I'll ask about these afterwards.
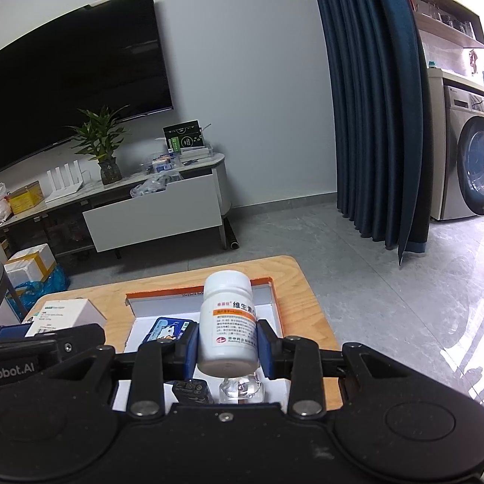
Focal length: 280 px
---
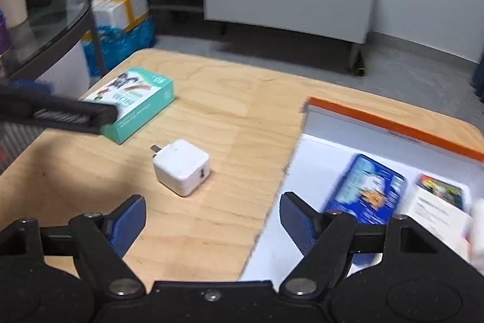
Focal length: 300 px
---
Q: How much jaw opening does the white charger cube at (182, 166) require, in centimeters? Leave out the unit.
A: 5.0
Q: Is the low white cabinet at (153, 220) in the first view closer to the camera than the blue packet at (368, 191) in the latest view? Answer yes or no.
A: No.
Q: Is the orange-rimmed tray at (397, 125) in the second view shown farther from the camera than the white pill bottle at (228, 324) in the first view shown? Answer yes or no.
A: Yes.
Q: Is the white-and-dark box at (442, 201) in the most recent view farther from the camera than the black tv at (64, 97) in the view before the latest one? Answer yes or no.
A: No.
